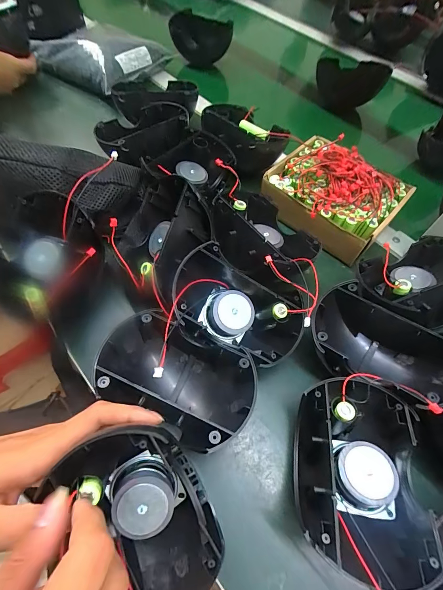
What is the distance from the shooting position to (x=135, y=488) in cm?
21.4

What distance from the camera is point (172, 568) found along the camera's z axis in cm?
23.2

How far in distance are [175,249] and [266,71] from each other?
79.0 centimetres

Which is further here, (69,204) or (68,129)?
(68,129)

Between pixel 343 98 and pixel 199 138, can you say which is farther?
pixel 343 98

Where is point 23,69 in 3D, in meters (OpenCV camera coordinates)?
(-0.374, -0.428, 0.566)

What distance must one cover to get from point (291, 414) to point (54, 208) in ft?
1.070

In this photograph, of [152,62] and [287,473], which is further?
[152,62]

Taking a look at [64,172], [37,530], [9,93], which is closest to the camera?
[37,530]

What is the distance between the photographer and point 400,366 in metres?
0.309

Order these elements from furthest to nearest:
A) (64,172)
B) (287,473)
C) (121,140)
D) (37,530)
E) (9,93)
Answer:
(9,93)
(121,140)
(64,172)
(287,473)
(37,530)

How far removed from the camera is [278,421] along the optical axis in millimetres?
298

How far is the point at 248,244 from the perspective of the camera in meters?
0.329

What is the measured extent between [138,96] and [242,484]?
53.2 centimetres

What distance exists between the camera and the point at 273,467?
278 mm

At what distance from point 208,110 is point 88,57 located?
335mm

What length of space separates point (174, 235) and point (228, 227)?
64 mm

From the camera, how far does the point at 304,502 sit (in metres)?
0.248

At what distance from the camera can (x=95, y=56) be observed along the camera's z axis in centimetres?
58.4

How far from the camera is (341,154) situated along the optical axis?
0.385 meters

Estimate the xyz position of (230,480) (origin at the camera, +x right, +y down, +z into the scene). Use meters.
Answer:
(0.008, 0.168, 0.269)

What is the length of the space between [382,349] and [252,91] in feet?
2.936

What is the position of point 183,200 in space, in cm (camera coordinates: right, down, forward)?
(-3.9, -9.5, 30.2)
